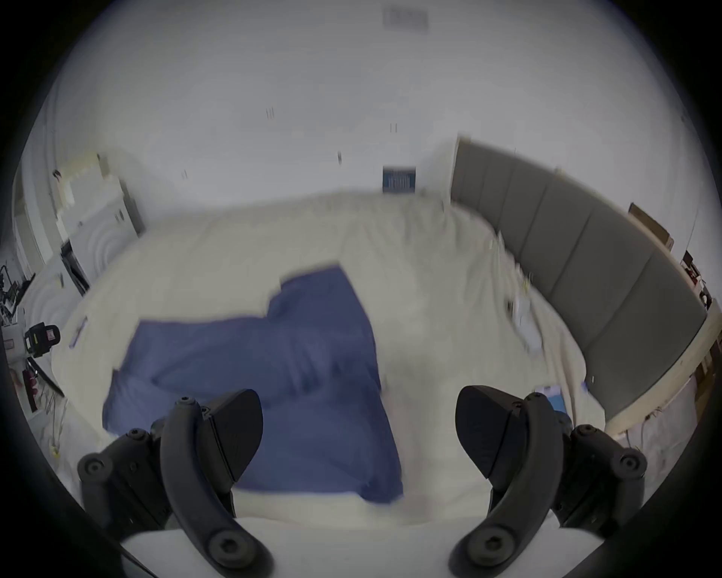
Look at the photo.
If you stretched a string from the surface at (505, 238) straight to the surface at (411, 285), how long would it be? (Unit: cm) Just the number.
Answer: 37.0
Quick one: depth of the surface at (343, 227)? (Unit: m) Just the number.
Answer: 0.680
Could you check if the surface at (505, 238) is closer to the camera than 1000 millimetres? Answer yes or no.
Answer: Yes.
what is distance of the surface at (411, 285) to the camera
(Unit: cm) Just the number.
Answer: 47.4
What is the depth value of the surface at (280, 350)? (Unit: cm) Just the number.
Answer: 35.9
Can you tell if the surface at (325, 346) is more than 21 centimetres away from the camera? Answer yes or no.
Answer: Yes.
